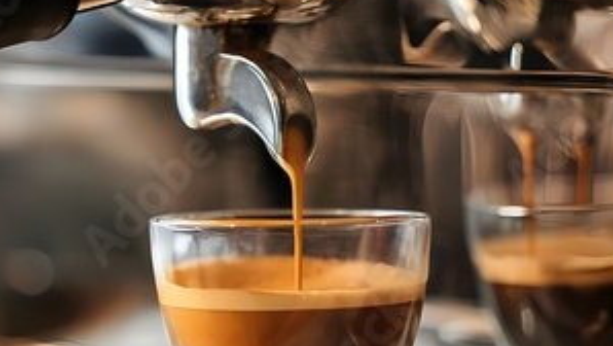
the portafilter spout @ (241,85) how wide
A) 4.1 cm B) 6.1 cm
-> A
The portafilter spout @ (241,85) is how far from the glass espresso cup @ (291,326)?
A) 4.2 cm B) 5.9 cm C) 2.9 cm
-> B
